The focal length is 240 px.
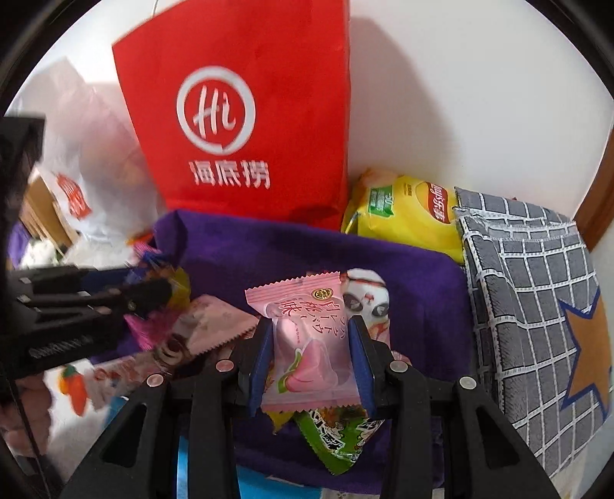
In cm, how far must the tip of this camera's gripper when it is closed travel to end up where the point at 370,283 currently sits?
5.4

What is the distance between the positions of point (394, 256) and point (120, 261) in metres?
0.355

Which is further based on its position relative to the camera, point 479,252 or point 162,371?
point 479,252

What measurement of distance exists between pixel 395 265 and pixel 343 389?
5.91 inches

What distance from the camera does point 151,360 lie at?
13.8 cm

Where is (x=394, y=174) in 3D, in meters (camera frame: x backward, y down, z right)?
(-0.272, -0.109, 0.105)

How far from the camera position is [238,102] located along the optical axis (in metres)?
0.150

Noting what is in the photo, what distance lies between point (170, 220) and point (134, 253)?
7.7cm

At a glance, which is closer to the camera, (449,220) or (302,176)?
(302,176)

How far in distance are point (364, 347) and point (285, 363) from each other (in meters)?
0.036

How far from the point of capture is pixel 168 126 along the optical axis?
0.568ft

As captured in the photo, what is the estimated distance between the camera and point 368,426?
107 mm

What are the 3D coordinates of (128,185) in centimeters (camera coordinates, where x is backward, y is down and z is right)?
(-23.2, -10.0, -24.3)

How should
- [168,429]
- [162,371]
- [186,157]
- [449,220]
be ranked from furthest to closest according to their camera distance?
[449,220] → [186,157] → [162,371] → [168,429]

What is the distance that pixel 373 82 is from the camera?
0.204 meters

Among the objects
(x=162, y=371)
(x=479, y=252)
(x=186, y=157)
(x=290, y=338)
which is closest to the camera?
(x=290, y=338)

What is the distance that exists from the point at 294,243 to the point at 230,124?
0.432 feet

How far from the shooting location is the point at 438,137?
236 mm

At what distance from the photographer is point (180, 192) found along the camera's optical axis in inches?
9.64

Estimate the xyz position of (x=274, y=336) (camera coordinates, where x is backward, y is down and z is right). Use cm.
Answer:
(-10.5, 3.5, -1.7)

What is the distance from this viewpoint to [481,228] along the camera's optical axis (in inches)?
7.48

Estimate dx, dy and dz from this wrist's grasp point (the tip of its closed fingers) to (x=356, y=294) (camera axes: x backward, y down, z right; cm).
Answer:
(-2.1, -1.5, 2.8)

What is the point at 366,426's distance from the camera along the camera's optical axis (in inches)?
4.22

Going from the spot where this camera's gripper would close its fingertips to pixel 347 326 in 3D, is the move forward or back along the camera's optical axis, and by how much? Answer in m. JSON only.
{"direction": "back", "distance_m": 0.022}

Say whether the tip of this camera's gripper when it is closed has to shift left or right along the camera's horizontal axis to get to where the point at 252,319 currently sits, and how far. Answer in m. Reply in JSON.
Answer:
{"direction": "left", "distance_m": 0.043}

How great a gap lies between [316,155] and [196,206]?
6.45 inches

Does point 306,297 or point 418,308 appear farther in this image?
point 418,308
